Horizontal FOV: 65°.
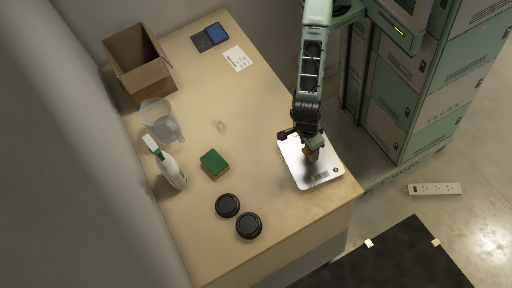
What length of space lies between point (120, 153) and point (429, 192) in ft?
5.399

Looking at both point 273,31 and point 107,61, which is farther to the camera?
point 273,31

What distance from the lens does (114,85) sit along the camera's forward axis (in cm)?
167.1

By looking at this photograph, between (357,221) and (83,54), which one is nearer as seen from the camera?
(83,54)

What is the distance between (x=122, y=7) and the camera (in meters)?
1.573

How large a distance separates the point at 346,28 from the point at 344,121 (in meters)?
0.660

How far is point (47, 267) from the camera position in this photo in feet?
1.557

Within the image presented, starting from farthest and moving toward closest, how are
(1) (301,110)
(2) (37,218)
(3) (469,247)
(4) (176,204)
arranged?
(3) (469,247) > (4) (176,204) > (1) (301,110) > (2) (37,218)

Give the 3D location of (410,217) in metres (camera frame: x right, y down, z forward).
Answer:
(0.553, 0.263, 1.426)

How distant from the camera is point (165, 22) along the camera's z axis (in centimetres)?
172.2

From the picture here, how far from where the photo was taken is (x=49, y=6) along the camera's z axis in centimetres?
137.2

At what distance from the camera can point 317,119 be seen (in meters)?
1.091

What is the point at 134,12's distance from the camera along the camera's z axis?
161.5 cm

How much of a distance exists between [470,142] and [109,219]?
83.86 inches

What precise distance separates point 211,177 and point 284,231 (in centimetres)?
32.1

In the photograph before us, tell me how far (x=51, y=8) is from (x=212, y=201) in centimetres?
87.5

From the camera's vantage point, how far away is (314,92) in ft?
3.548

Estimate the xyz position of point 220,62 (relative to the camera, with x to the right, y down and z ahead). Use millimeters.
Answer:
(-147, -337, 1648)

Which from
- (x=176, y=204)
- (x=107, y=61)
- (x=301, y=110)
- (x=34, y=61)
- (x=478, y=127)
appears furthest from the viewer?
(x=478, y=127)

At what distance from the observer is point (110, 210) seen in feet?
2.719

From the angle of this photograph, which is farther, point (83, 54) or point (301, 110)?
point (83, 54)

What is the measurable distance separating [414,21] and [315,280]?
2.982ft

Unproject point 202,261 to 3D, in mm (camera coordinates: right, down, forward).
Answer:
(-168, 370, 1254)
